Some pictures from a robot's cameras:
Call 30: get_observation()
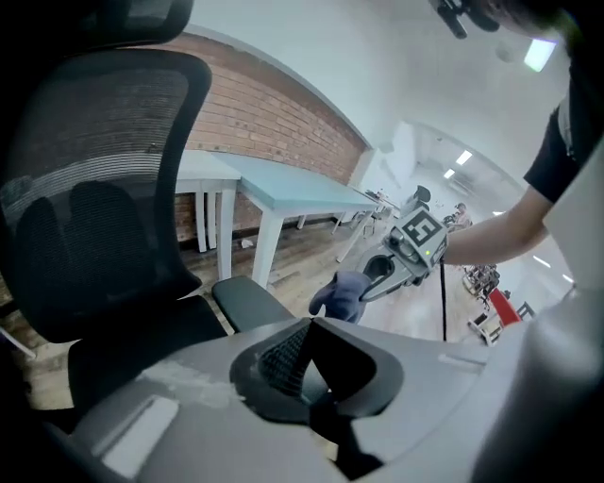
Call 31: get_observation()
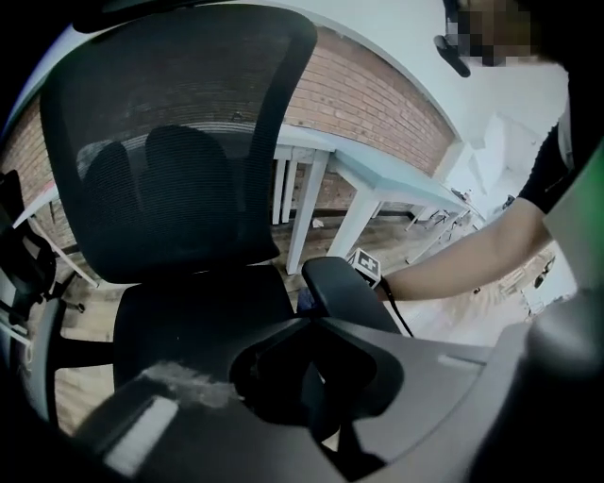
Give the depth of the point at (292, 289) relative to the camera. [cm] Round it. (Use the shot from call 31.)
The camera is 86 cm from the point at (292, 289).
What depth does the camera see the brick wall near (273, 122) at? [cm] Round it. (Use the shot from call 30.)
I'd estimate 83 cm.
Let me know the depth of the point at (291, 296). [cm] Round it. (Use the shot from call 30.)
Roughly 102 cm from the viewpoint.
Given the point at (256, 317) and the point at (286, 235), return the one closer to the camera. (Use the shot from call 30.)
Should be the point at (256, 317).
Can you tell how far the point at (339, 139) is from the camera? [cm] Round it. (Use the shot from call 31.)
69 cm or so.
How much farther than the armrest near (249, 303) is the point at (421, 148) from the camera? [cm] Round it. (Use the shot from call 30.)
I'd say 288 cm.
